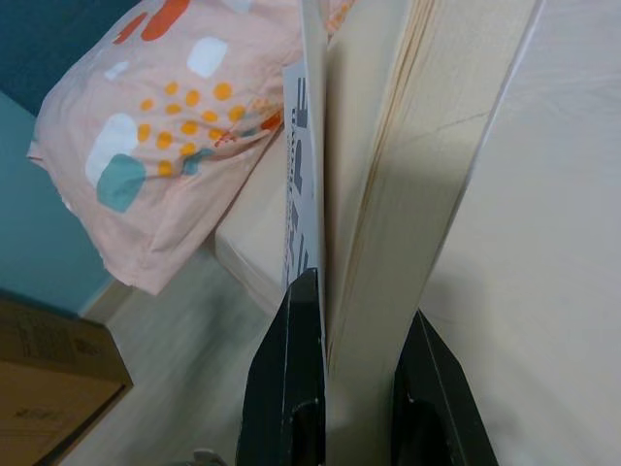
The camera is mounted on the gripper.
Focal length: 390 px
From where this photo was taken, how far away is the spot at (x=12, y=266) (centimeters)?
78.6

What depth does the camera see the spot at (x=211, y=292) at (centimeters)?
89.2

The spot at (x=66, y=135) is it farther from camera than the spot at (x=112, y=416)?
No

